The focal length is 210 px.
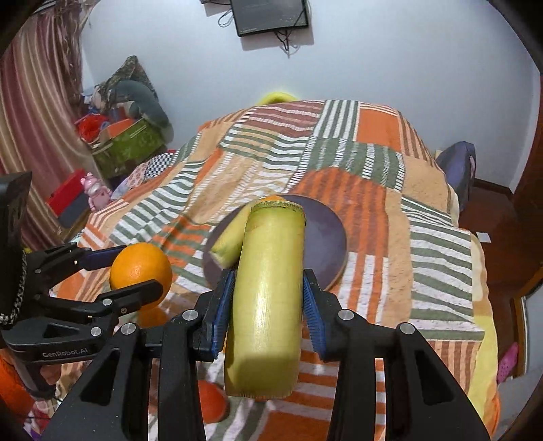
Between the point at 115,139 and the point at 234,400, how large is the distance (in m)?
1.510

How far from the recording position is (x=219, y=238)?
0.902 feet

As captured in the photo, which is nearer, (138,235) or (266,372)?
(266,372)

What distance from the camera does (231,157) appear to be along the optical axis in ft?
1.449

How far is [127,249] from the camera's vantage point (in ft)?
0.507

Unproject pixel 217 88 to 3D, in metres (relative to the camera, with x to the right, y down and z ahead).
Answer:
(-0.309, -0.885, 1.131)

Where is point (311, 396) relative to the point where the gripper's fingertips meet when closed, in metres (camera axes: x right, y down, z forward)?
(0.041, 0.121, 0.012)

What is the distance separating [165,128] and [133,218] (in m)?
1.397

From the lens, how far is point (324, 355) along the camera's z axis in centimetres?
6.4

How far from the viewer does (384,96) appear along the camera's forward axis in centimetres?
90.3

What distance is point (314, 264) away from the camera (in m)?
0.243

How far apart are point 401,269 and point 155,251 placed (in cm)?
26.4

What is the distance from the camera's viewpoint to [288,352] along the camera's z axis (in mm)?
80

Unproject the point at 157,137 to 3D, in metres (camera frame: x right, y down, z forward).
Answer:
(-0.854, -0.697, 1.405)

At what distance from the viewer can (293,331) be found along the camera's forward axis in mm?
87

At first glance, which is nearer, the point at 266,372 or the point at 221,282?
the point at 266,372

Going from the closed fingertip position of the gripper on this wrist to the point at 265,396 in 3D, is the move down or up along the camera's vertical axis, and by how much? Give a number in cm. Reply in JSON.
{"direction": "down", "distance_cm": 4.2}

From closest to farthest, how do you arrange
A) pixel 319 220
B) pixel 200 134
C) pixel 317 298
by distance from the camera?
pixel 317 298, pixel 319 220, pixel 200 134

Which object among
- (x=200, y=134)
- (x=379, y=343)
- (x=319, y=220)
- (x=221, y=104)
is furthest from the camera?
(x=221, y=104)

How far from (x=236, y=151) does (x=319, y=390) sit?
0.455 m

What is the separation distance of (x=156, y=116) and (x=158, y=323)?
5.052ft

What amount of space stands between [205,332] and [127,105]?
5.475 feet

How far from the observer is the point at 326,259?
0.784 ft

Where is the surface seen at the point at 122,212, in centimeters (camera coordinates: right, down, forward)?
(-30.3, -2.7, 37.0)

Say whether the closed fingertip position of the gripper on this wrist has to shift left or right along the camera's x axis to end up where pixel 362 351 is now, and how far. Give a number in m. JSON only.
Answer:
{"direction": "right", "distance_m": 0.031}

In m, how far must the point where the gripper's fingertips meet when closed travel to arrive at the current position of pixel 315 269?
0.124
